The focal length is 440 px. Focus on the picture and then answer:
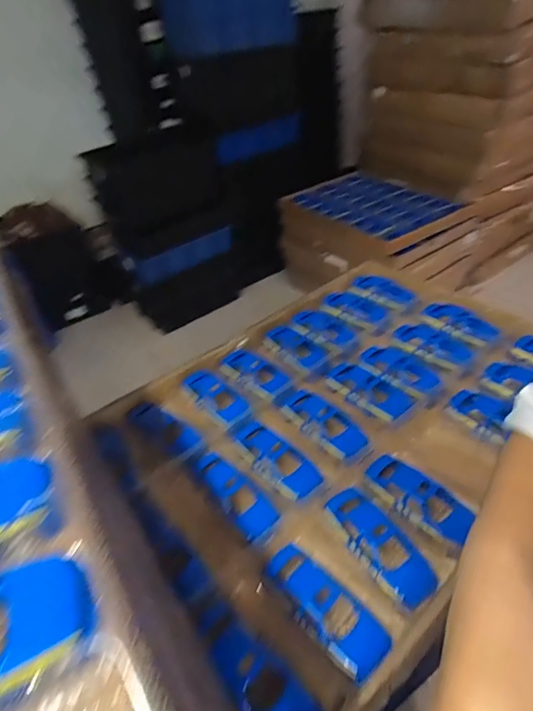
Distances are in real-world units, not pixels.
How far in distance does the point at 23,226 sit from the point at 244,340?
1535mm

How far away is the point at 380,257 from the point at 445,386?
1.183m

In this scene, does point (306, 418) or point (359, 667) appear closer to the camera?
point (359, 667)

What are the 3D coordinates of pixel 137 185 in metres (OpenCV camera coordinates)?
(-0.530, -0.695, 1.797)

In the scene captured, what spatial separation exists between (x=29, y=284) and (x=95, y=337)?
35.2 cm

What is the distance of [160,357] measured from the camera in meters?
2.053

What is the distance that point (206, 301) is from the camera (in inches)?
84.43

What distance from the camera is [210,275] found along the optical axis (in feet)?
6.805

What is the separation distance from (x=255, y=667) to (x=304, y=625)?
0.057m

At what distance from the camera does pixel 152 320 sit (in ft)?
6.797

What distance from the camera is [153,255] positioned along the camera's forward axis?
6.518 ft

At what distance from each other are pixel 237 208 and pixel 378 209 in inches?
23.13

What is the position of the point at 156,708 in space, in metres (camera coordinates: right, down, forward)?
(-0.039, 0.124, 0.152)

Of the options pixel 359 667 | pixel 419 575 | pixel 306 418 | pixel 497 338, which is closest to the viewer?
pixel 359 667

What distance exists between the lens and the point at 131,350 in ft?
6.597

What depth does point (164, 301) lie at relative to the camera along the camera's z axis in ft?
6.902

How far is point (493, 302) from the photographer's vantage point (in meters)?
1.775

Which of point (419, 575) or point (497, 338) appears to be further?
point (497, 338)

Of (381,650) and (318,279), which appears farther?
(318,279)

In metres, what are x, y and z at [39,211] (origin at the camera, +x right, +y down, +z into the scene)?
(-0.980, -0.621, 1.896)

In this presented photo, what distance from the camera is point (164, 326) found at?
2169mm

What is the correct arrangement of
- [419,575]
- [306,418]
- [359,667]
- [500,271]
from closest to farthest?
[359,667], [419,575], [306,418], [500,271]

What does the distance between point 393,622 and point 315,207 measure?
1.624 metres
